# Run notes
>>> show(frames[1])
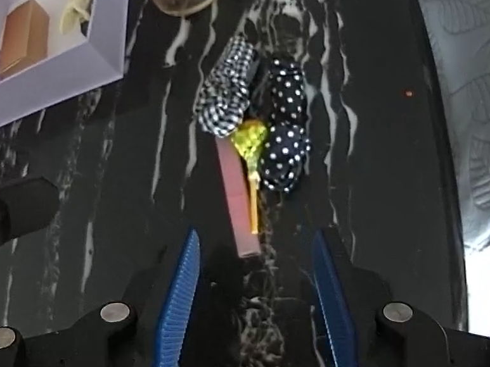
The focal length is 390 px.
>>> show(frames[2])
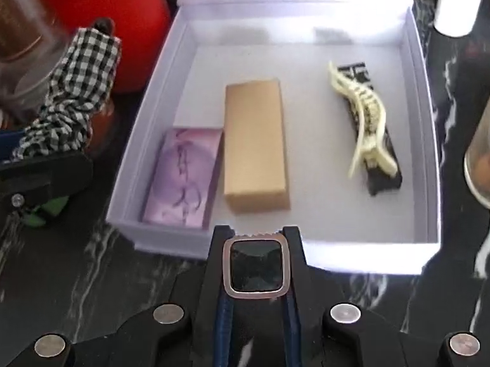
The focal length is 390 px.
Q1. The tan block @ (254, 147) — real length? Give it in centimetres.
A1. Roughly 10.6 cm

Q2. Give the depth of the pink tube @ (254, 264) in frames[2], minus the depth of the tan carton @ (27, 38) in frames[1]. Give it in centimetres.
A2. -25.9 cm

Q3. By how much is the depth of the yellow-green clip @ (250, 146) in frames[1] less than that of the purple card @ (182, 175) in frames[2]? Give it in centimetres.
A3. 4.5 cm

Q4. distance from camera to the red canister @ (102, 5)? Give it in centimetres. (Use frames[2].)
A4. Roughly 29.4 cm

